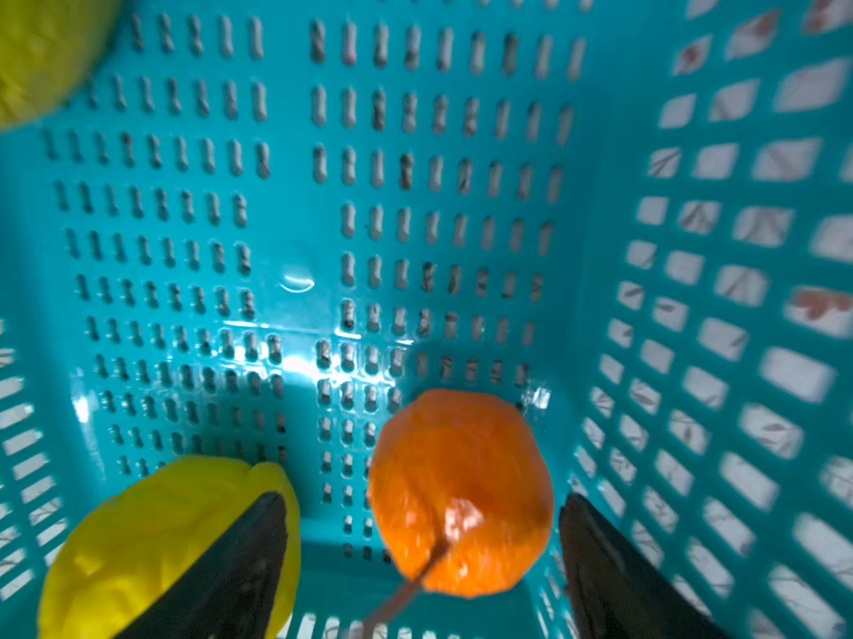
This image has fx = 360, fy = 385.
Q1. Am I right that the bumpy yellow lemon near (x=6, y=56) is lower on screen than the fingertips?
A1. no

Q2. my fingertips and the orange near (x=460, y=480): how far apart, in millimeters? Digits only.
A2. 14

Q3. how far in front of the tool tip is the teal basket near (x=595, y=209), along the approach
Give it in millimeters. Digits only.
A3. 48

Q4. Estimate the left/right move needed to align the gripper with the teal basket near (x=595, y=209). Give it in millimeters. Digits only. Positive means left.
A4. -54

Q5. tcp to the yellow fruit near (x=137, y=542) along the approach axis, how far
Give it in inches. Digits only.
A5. 0.2

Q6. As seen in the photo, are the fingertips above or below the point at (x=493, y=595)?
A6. above

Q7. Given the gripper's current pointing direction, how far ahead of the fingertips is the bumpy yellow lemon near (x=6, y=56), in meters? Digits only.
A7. 0.044

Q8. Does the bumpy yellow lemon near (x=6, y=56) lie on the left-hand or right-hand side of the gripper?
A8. left

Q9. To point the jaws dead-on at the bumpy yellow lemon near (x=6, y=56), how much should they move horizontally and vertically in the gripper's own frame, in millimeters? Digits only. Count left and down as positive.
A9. [100, -100]

